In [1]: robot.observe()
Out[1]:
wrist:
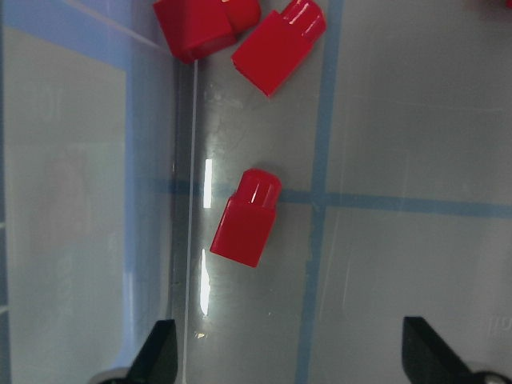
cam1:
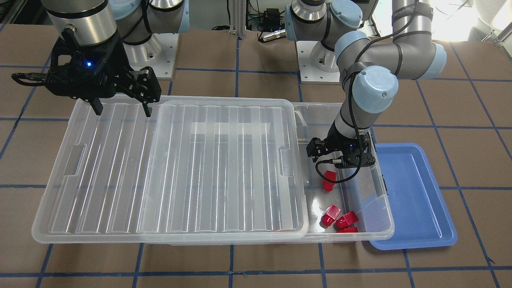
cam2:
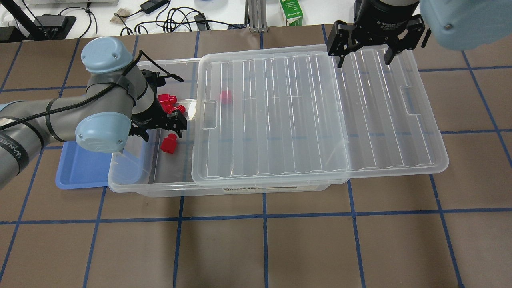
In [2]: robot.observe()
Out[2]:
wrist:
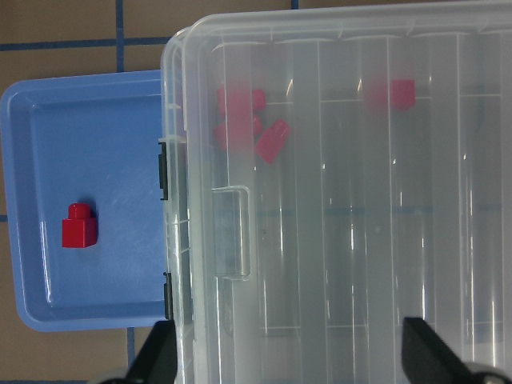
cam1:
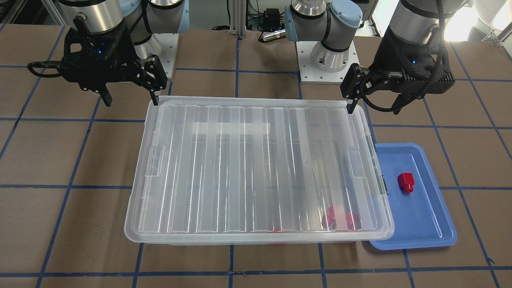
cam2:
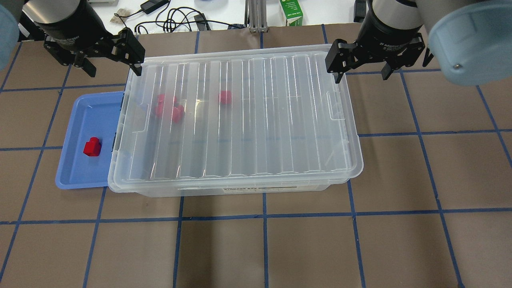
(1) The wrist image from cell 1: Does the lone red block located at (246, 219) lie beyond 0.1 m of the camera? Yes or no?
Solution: yes
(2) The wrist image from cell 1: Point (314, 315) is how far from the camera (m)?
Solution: The camera is 0.271 m from point (314, 315).
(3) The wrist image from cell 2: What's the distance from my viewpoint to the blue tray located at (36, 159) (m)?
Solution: 0.508 m or so.
